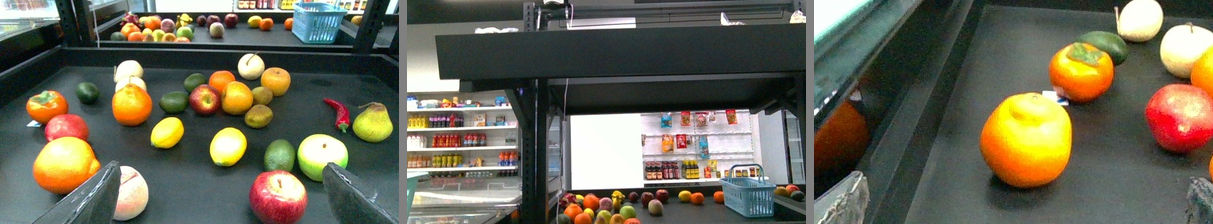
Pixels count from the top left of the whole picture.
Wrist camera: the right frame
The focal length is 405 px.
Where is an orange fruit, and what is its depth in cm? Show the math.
Position in the image: (1024, 139)
Opposite edges: (1026, 93), (1026, 188)
Apparent size = 188 − 93 = 95 px
Real size ≈ 9.6 cm
Depth = focal length × real size ÷ apparent size = 405 × 9.6 ÷ 95 = 40.9 cm
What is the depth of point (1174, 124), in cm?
44.8
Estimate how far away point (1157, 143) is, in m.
0.49
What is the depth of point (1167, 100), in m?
0.47
